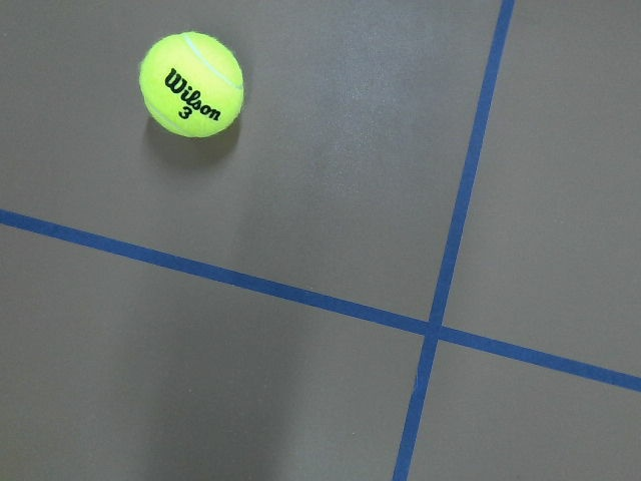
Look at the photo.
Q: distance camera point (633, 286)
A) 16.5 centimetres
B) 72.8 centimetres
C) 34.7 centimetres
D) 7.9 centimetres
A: C) 34.7 centimetres
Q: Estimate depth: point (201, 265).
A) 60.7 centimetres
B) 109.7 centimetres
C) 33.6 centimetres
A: C) 33.6 centimetres
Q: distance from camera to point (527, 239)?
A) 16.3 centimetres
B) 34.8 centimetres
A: B) 34.8 centimetres
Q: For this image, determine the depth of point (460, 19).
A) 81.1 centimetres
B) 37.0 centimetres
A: B) 37.0 centimetres
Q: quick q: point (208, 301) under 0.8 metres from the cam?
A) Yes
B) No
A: A) Yes
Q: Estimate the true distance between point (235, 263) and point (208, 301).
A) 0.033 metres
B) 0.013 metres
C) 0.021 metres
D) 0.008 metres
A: A) 0.033 metres
